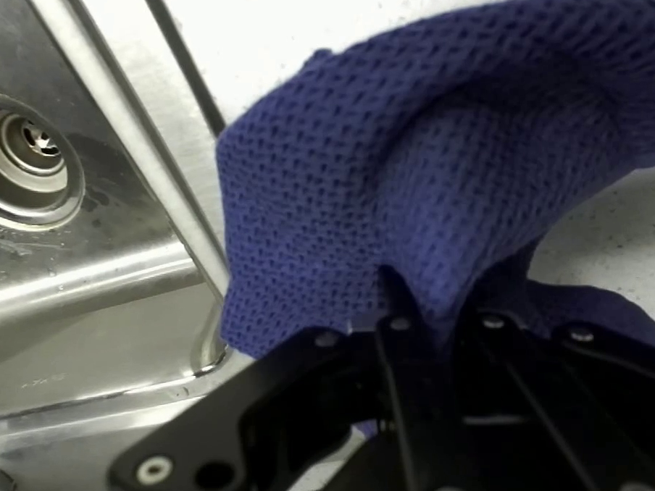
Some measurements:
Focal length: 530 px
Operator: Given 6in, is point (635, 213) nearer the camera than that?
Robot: no
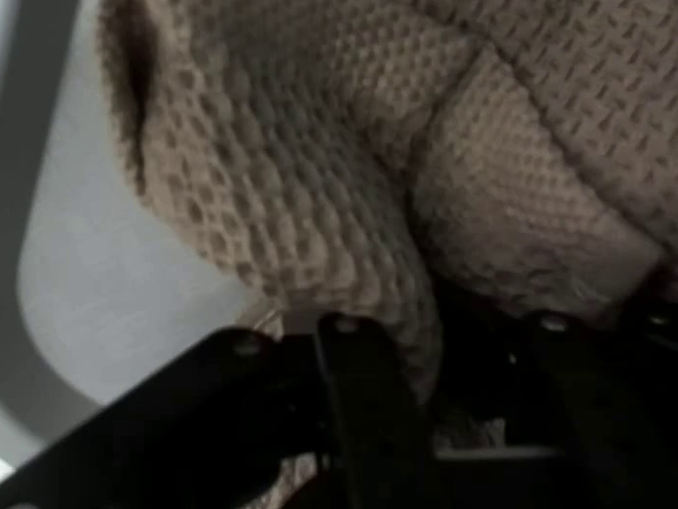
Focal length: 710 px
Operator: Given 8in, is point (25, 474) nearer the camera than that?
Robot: yes
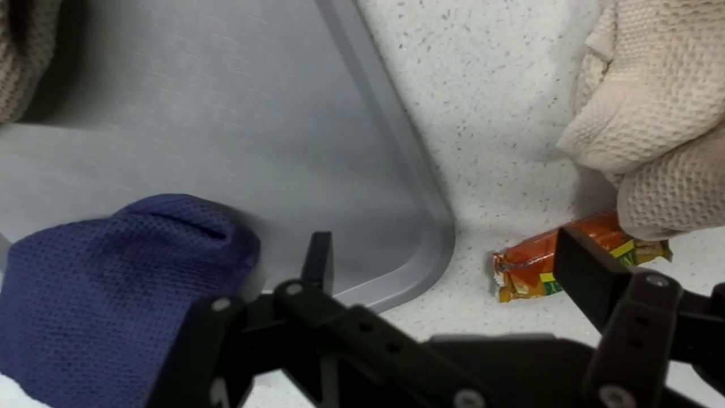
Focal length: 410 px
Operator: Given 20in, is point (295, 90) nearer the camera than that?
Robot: yes
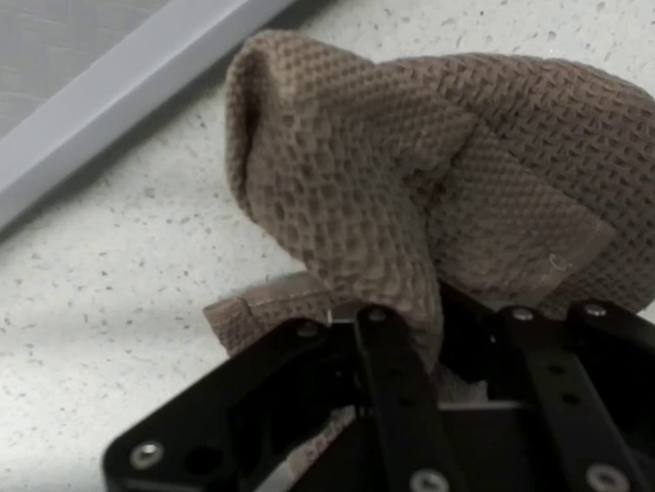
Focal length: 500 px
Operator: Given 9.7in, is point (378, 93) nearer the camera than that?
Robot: yes
